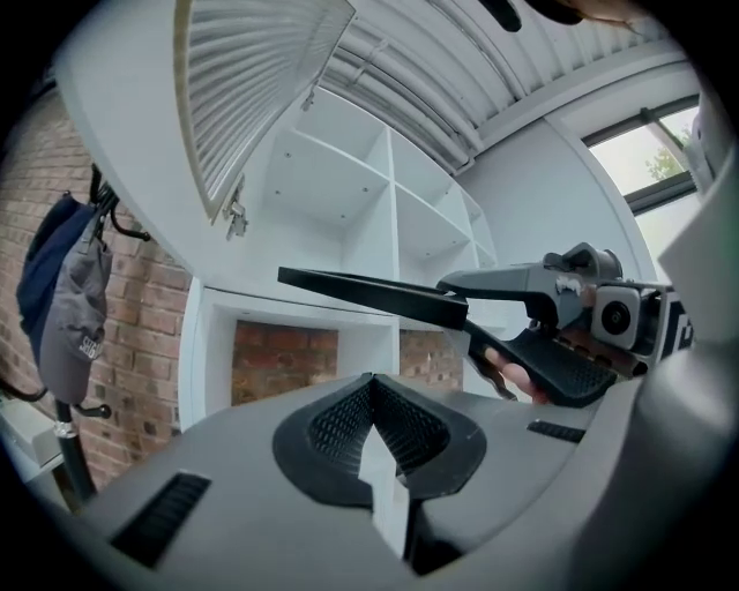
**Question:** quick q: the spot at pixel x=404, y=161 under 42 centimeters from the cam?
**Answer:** no

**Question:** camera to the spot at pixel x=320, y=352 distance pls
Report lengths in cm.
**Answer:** approximately 51.9 centimeters

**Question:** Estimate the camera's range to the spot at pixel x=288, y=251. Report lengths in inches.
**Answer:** approximately 18.2 inches

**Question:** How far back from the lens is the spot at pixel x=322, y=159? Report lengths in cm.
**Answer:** approximately 33.2 centimeters

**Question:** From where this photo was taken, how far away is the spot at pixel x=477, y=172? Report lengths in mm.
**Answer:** approximately 1288 millimeters

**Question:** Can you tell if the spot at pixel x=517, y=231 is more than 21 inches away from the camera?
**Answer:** yes

